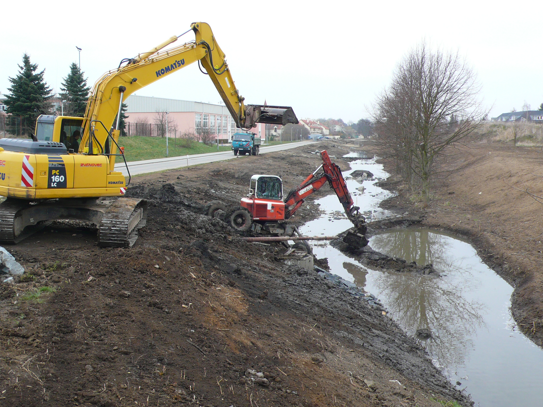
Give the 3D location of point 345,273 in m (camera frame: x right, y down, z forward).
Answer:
(2.29, 2.16, 13.18)

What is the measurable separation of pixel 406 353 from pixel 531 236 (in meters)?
9.74

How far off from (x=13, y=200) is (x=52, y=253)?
149 cm

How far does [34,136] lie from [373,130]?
32.7m

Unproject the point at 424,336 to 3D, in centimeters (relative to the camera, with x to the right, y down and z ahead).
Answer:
(327, 284, 904)

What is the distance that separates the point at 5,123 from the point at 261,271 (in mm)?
31854

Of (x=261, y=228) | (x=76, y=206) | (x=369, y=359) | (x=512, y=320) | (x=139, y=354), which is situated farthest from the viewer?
(x=261, y=228)

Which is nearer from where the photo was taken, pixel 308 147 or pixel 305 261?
pixel 305 261

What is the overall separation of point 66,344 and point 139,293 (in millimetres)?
1566

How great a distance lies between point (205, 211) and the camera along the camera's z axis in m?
13.5

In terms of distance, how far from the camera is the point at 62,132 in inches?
361

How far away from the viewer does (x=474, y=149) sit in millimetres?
43404

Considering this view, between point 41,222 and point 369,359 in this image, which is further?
point 41,222

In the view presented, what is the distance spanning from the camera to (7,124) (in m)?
33.4

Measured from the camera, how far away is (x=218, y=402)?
13.9 ft

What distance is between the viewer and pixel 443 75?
20.8 m

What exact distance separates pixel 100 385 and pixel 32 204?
5.22 metres

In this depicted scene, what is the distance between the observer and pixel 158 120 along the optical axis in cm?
5825

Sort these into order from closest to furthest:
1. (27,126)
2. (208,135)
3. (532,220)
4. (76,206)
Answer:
(76,206), (532,220), (27,126), (208,135)

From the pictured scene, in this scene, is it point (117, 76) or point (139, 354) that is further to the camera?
point (117, 76)

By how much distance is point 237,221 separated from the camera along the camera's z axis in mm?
12790

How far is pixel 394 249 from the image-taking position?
16.1 metres

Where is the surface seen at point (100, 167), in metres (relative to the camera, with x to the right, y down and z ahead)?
(-3.21, -0.68, 8.00)
